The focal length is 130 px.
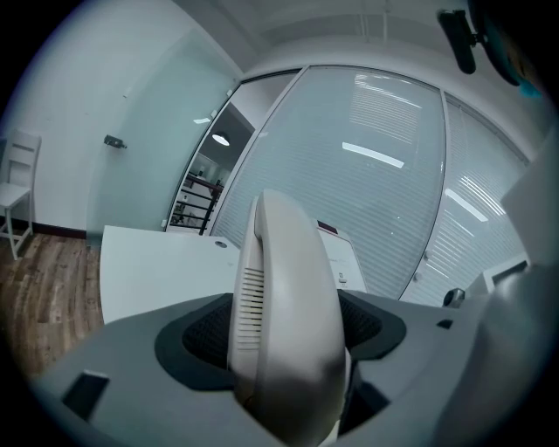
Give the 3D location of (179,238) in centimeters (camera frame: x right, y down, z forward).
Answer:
(-42.4, 5.8, 46.8)

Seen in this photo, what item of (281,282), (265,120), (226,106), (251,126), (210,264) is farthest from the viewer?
(251,126)

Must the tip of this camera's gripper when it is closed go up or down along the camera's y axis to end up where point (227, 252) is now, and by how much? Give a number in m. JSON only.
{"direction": "down", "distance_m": 0.079}

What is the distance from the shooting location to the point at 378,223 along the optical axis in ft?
1.496

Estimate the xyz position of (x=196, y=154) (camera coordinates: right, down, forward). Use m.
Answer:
(-0.943, -0.788, 1.207)

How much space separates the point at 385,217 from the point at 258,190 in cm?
62.4

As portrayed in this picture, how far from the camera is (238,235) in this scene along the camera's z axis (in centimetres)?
73.5

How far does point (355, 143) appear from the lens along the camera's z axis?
521 millimetres

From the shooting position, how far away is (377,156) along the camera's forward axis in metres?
0.474

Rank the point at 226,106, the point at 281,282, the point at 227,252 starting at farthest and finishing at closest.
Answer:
1. the point at 226,106
2. the point at 227,252
3. the point at 281,282

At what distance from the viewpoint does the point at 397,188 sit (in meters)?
0.431

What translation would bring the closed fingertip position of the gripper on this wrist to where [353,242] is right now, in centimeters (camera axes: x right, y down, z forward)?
(28.4, 1.7, 38.2)

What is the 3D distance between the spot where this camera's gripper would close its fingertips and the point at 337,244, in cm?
6.5

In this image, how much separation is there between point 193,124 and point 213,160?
52.78 inches

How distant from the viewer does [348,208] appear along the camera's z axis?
20.16 inches

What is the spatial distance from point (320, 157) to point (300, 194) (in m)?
0.213

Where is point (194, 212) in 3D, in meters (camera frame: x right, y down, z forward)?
(-1.362, -0.193, 1.844)

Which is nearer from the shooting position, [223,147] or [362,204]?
[362,204]

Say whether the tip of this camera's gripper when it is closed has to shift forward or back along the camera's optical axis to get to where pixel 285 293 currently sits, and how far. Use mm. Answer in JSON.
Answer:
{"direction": "back", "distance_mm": 47}

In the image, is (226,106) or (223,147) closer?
(226,106)

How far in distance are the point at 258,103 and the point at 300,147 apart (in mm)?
1702

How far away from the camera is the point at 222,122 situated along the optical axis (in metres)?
1.839

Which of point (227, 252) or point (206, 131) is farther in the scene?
point (206, 131)

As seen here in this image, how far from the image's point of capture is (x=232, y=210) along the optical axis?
778mm

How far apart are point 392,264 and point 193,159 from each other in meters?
1.844

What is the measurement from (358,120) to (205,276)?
97.1 centimetres

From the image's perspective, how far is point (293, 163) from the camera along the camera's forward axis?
64.4cm
